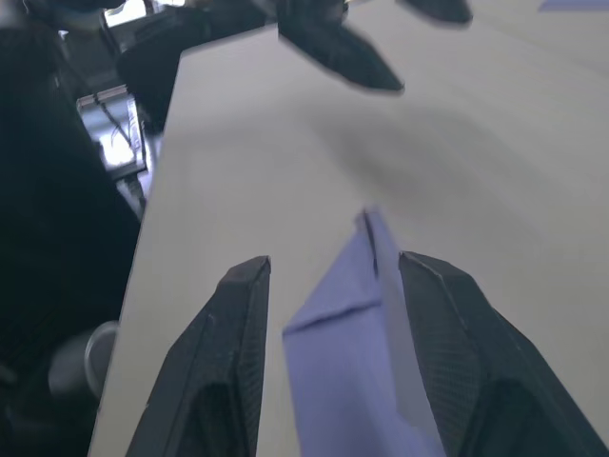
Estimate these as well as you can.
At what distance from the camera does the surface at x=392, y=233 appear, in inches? approximately 8.3 inches
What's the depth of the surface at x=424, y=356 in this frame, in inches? approximately 3.2 inches
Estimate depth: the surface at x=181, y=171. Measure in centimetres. approximately 30.9 centimetres
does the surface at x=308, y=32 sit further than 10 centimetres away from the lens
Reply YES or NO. YES
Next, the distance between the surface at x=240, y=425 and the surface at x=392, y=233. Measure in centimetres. approximately 16.3 centimetres
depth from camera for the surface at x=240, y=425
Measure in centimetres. approximately 6.2 centimetres
